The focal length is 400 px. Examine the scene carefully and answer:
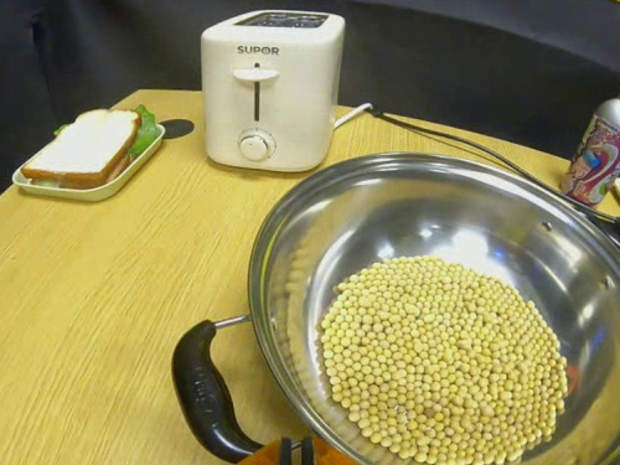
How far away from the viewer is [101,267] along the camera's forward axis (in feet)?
0.88

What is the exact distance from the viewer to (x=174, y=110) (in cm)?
48.9

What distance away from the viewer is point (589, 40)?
0.47 m

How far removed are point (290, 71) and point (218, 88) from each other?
65mm

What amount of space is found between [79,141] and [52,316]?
0.21 metres

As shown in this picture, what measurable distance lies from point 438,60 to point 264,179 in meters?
0.41

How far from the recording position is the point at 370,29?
0.55m

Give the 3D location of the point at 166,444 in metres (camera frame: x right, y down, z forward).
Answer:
(-0.077, 0.125, 0.171)

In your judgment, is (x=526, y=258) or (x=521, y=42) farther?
(x=521, y=42)

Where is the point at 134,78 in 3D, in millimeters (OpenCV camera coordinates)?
(-306, -319, 609)

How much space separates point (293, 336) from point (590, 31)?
723 millimetres

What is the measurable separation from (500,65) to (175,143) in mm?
524

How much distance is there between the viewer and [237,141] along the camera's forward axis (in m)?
0.35

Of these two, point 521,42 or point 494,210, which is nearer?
point 494,210

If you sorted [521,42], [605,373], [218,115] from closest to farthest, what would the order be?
[605,373] < [218,115] < [521,42]

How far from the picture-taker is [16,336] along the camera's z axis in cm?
21.0

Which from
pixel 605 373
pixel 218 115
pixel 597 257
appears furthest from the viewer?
pixel 218 115

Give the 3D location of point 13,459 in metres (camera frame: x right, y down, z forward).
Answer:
(-0.173, 0.140, 0.142)

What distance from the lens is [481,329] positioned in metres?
0.25

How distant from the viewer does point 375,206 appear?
278 mm

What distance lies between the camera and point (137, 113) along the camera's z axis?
0.39 m

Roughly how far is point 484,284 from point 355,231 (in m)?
0.11

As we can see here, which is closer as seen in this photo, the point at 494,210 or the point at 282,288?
the point at 282,288
